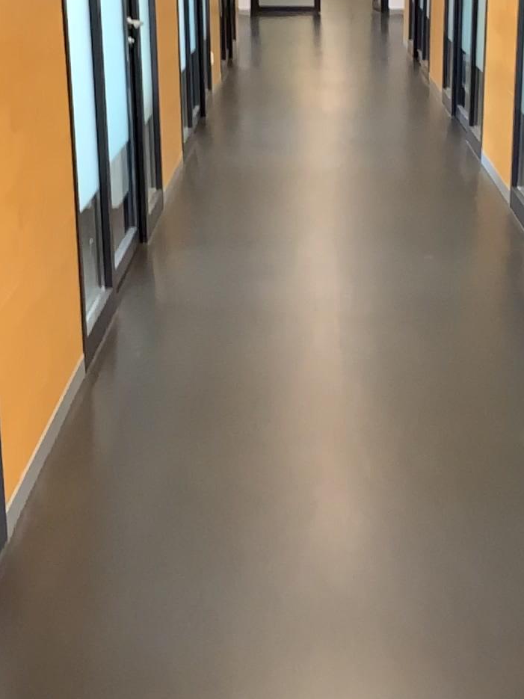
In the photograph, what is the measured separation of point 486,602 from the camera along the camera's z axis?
9.05ft

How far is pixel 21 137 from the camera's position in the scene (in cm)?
319

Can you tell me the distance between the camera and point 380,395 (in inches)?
151

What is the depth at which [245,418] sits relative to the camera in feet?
12.2

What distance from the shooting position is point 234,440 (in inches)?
141

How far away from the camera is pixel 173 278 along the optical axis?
5014 millimetres

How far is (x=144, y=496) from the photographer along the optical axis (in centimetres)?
328

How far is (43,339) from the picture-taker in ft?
11.1

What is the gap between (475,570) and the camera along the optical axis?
2883 millimetres
